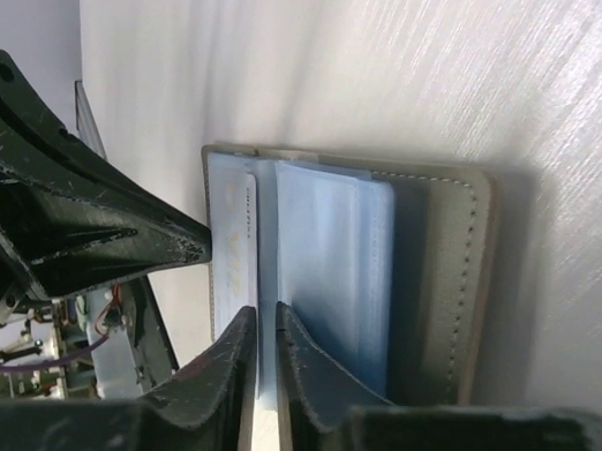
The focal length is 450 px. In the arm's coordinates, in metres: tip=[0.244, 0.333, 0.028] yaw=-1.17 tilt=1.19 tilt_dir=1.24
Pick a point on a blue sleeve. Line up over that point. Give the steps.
Blue sleeve: at (330, 271)
Where the gripper would land: (306, 307)
Offset right in the image ≈ 0.033 m
Offset up in the image ≈ 0.022 m
Image right, in the arm's axes = (cos(yaw), sin(yaw)) = (cos(-1.17), sin(-1.17)) = (0.390, -0.921)
Image up, in the arm's axes = (-sin(yaw), cos(yaw)) = (0.921, 0.390)
Move = offset right · image right + offset up · image up = 0.033 · (0.390, -0.921) + 0.022 · (0.921, 0.390) = (0.033, -0.022) m
Goal = tip + move = (0.244, 0.333) + (0.033, -0.022) = (0.277, 0.311) m
Distance to move = √(0.033² + (-0.022)²) = 0.040 m
Lined up to begin with (within 0.02 m)? 0.040 ≥ 0.02, so no
